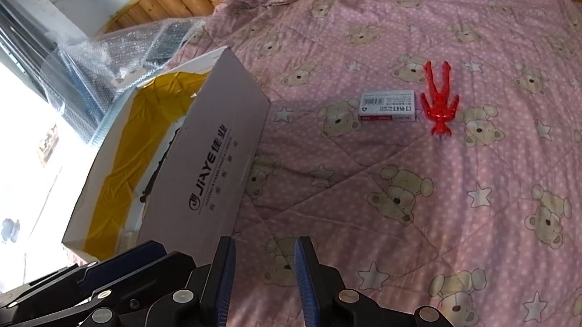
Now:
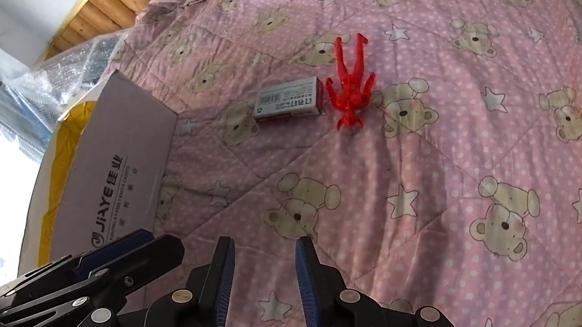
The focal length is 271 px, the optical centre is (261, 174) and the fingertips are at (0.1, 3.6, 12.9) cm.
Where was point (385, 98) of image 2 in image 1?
[466, 116]
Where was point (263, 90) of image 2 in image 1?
[366, 93]
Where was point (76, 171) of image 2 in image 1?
[186, 130]
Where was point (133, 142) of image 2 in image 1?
[236, 117]
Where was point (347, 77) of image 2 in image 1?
[438, 95]
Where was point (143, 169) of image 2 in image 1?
[241, 145]
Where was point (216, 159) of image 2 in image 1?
[316, 146]
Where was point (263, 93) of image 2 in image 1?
[367, 96]
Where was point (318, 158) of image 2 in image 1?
[414, 155]
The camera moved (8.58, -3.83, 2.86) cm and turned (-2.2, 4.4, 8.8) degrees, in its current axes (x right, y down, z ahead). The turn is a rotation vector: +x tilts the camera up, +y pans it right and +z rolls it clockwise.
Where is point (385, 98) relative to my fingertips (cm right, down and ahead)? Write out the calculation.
Match in image 1: (466, 116)
Lens distortion: too large to triangulate
Estimated depth ≈ 21.8 cm
Right of the camera ≈ 11.2 cm
Down from the camera ≈ -6.9 cm
From the fingertips = (right, down, depth) - fingertips = (11.2, -6.9, 21.8) - (0.1, 3.6, 12.9) = (11.1, -10.5, 8.9) cm
Between the fingers? no
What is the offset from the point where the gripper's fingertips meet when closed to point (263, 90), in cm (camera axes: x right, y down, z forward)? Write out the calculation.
Match in image 1: (366, 93)
Lens distortion: too large to triangulate
Estimated depth ≈ 27.9 cm
Right of the camera ≈ 0.2 cm
Down from the camera ≈ -9.0 cm
From the fingertips = (right, down, depth) - fingertips = (0.2, -9.0, 27.9) - (0.1, 3.6, 12.9) = (0.1, -12.6, 15.0) cm
Between the fingers? no
